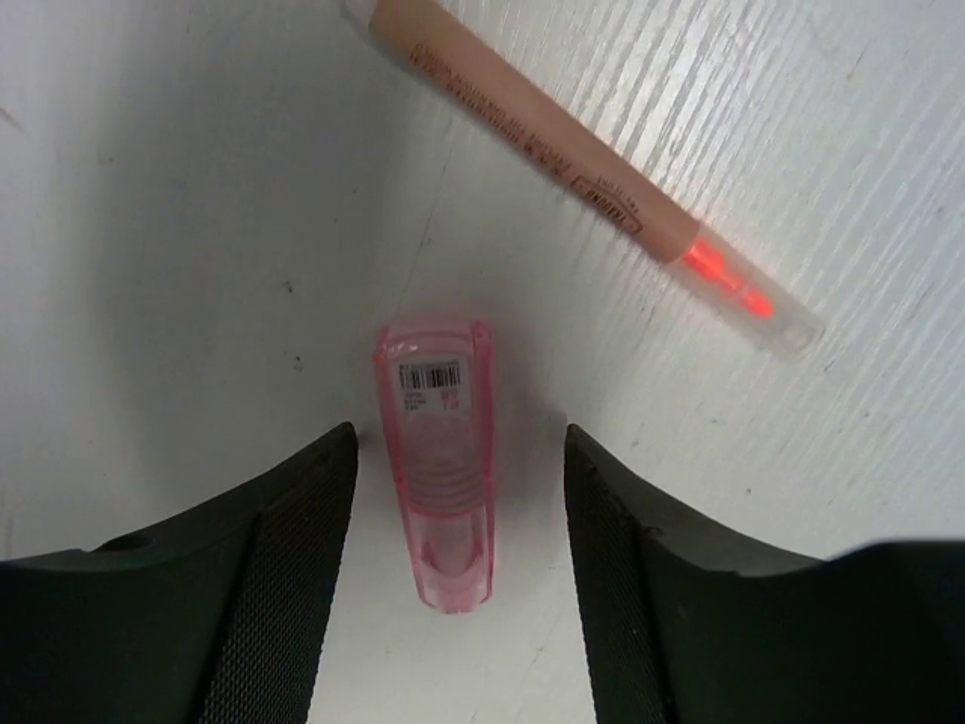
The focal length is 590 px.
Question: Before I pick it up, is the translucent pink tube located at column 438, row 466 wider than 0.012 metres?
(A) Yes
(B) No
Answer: A

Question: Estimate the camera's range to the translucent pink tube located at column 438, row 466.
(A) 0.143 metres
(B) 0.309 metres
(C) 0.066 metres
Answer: A

